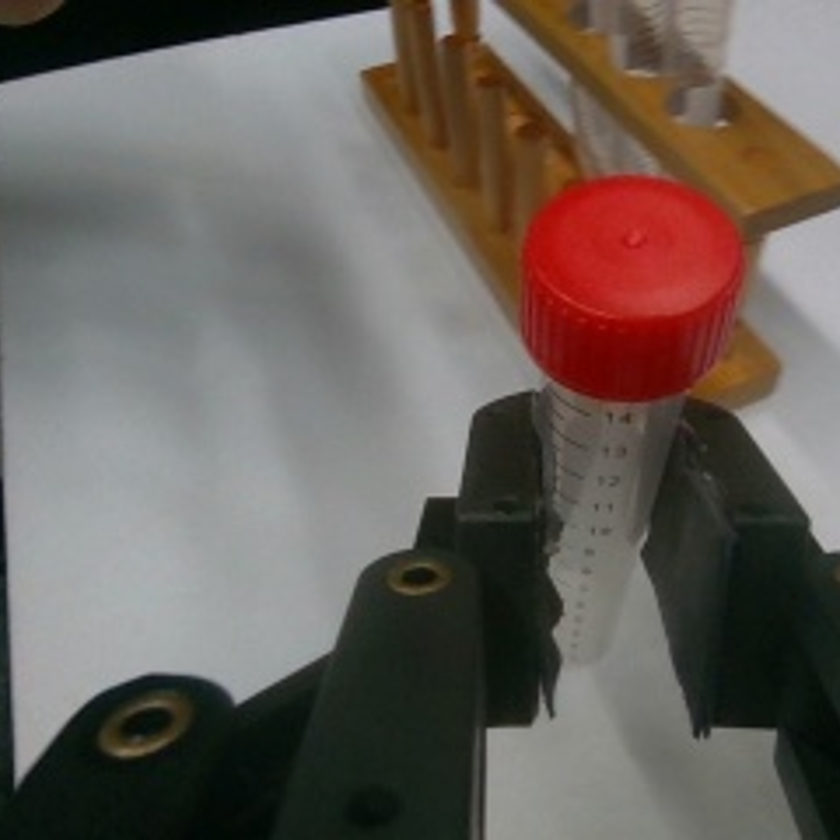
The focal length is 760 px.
[INFO] the red cap at x=631, y=271 span across: 1.5 centimetres
[INFO] the red cap at x=631, y=271 distance from lens: 5.6 centimetres
